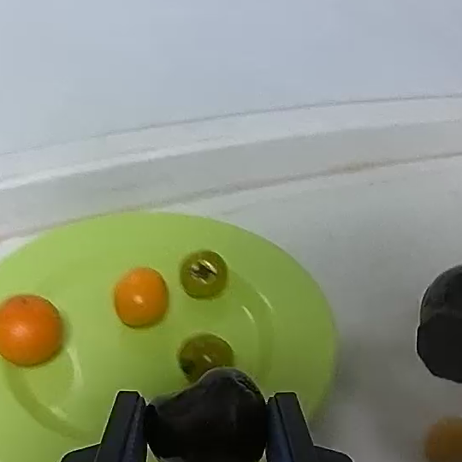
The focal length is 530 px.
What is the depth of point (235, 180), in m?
0.427
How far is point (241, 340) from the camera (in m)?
0.293
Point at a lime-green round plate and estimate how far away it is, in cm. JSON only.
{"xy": [23, 417], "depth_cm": 24.2}
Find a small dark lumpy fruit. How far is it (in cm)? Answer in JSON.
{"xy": [209, 432], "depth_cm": 10.8}
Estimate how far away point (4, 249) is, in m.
0.371
